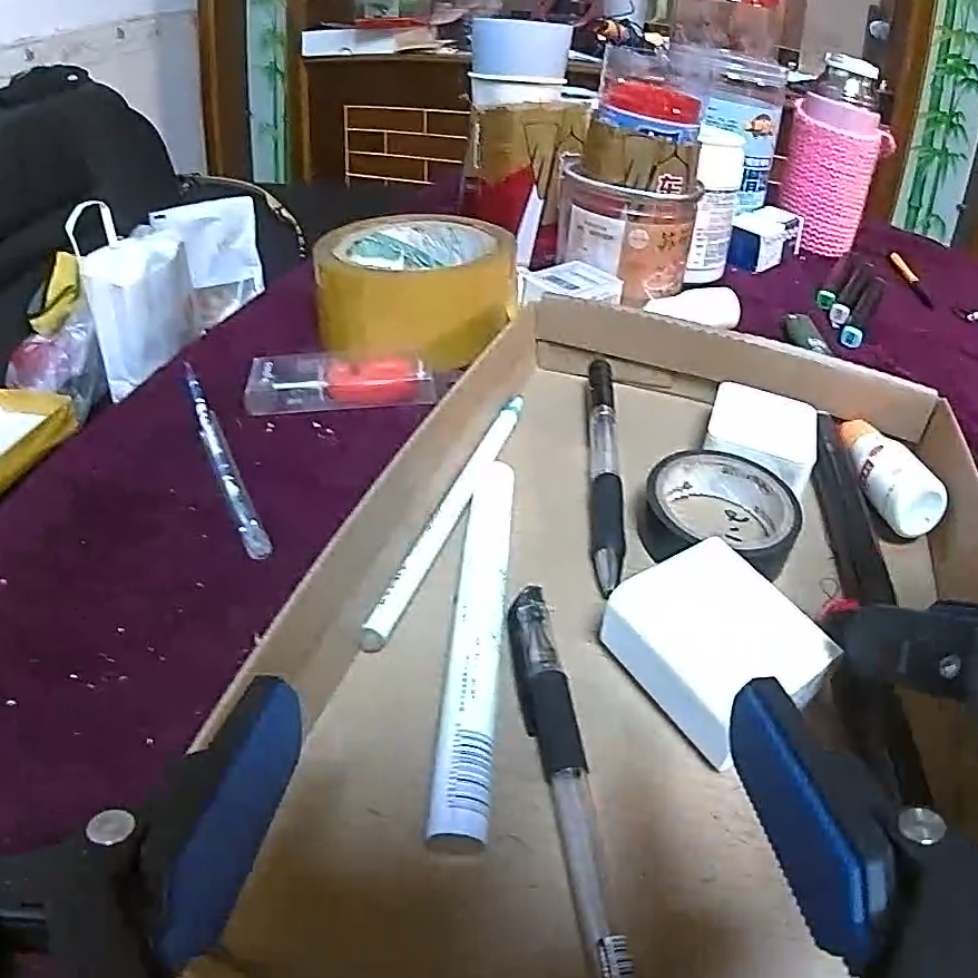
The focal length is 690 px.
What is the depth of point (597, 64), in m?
1.087
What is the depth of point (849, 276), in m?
0.482
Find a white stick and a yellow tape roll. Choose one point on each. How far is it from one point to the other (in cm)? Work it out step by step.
White stick: at (418, 560), depth ≈ 22.5 cm
Yellow tape roll: at (423, 284), depth ≈ 30.9 cm
Gap across the image ≈ 12.2 cm
Depth gap = 30.9 − 22.5 = 8.4 cm
Total distance = √(gap across the image² + depth gap²) = √(12.2² + 8.4²) = 14.8 cm
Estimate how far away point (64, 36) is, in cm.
98.9
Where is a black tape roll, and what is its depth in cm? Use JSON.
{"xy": [702, 490], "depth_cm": 26.2}
